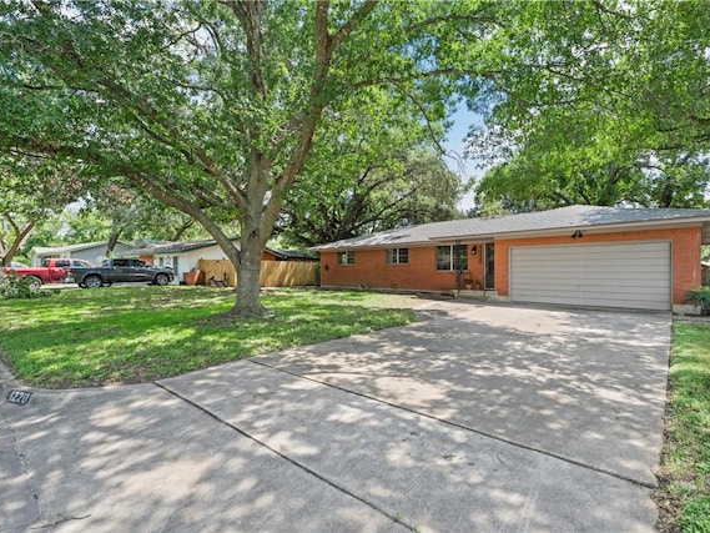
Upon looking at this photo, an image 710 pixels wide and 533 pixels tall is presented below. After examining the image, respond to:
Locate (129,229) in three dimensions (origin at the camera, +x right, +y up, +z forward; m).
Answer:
(-14.76, 2.46, 24.78)

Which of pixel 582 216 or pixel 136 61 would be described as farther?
pixel 582 216

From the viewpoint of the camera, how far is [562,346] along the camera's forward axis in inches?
242

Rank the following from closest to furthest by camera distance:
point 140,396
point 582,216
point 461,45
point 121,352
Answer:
point 140,396 < point 121,352 < point 461,45 < point 582,216

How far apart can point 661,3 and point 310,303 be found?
1116 centimetres

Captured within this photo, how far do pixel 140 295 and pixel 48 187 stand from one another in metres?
5.94

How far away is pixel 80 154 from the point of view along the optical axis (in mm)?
7445

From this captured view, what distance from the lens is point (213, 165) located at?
8478mm

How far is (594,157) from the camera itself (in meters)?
9.93

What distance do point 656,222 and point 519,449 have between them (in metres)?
10.1

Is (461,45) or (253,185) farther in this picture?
(253,185)

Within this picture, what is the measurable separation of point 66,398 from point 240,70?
674 centimetres

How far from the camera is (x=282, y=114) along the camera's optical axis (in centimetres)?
834

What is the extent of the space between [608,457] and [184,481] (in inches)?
120

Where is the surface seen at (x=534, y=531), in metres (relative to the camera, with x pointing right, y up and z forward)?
(0.98, -1.43, 1.95)

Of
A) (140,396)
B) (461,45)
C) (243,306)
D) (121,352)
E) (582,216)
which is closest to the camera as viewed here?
(140,396)

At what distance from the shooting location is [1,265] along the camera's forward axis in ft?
71.3

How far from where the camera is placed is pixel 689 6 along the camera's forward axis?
6.71m

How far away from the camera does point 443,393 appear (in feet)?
13.2

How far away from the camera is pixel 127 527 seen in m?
2.15

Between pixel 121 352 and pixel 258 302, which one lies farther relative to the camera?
pixel 258 302

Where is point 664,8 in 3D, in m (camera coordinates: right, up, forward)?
(5.92, 4.94, 6.76)

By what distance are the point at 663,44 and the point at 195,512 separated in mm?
9973
